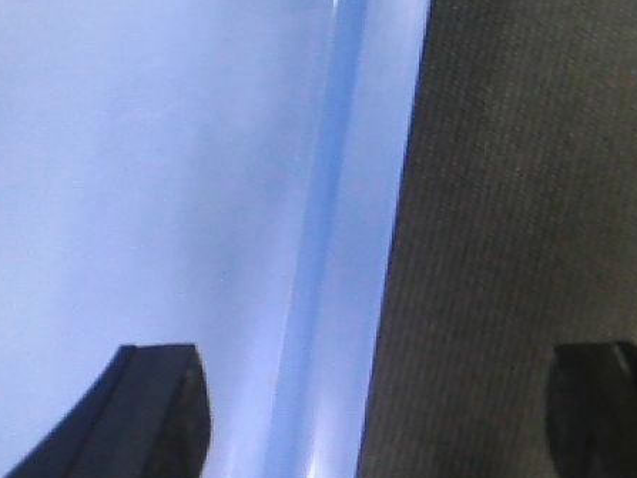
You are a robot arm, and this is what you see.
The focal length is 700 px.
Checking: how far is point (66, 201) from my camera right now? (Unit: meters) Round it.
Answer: ~0.19 meters
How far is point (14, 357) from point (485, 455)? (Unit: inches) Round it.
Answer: ~5 inches
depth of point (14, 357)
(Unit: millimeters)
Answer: ~194 millimeters
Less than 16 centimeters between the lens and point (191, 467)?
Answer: yes
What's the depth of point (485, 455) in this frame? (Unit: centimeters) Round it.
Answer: ~19 centimeters
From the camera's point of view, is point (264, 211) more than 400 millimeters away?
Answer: no
